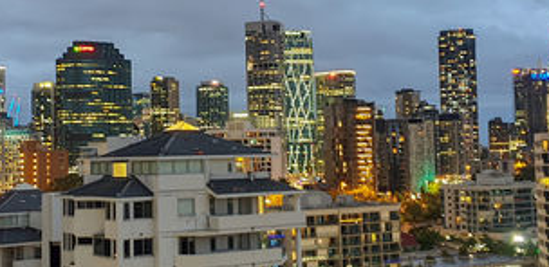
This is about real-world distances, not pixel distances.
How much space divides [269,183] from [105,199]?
11.7m

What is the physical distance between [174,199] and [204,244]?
12.5 ft

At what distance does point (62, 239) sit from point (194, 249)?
34.8 feet

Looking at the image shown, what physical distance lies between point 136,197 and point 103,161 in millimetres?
7389

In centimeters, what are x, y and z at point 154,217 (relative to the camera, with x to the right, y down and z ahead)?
(-785, 552, 4737)

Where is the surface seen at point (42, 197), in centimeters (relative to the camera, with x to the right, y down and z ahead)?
(-1804, 505, 5548)

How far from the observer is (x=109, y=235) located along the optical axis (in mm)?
46605

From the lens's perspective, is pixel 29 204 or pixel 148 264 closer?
pixel 148 264

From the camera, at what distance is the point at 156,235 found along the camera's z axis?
155 ft

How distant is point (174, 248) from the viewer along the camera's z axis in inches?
1870

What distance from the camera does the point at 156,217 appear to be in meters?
47.2

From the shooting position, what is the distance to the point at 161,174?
159ft

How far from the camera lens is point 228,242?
49.9m

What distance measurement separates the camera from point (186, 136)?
2069 inches

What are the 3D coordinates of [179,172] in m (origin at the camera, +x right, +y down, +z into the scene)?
(-6.45, 2.67, 49.35)

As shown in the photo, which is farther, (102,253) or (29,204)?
(29,204)

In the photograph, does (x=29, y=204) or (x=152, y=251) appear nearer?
(x=152, y=251)

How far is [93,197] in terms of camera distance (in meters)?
47.4

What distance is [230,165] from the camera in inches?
2087

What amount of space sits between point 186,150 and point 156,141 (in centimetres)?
328

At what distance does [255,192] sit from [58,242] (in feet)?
51.5
